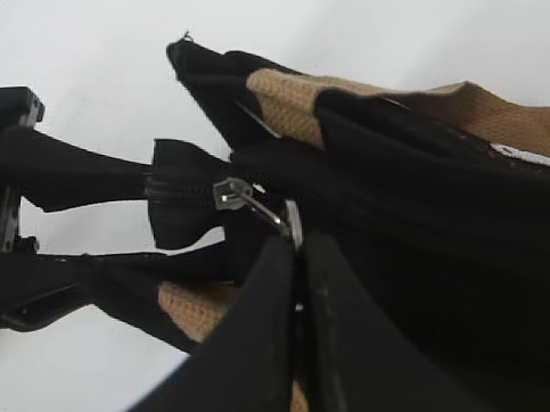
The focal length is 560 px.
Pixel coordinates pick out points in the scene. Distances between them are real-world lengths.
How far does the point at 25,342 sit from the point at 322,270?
0.461 metres

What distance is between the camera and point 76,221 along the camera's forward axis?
49.9cm

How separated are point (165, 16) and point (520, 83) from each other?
1.070 feet

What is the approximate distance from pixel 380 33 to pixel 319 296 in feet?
1.069

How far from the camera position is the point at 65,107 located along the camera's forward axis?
54.7 cm

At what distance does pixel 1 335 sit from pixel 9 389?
0.049 metres

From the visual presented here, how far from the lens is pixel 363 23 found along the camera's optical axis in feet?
1.287

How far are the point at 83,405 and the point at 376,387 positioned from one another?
0.422 meters

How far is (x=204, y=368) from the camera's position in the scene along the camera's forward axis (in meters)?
0.075

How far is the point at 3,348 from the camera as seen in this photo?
508 millimetres

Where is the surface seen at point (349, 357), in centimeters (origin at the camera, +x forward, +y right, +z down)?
(7.7, 1.0, 2.0)

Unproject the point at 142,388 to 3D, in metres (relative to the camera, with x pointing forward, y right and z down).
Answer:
(0.414, -0.093, 0.128)

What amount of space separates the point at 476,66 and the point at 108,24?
368mm

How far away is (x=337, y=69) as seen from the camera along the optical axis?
15.52 inches

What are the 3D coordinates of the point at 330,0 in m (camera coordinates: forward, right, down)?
(0.415, 0.042, -0.156)

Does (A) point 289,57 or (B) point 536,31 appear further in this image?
(A) point 289,57

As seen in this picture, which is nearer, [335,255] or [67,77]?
[335,255]

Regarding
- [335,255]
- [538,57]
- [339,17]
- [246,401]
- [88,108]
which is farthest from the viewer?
[88,108]

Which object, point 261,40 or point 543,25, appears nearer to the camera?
point 543,25

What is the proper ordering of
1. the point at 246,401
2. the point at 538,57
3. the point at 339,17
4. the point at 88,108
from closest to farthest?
the point at 246,401, the point at 538,57, the point at 339,17, the point at 88,108

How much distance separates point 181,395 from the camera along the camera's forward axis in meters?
0.069

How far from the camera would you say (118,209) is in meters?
0.476

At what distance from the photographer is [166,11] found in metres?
0.511
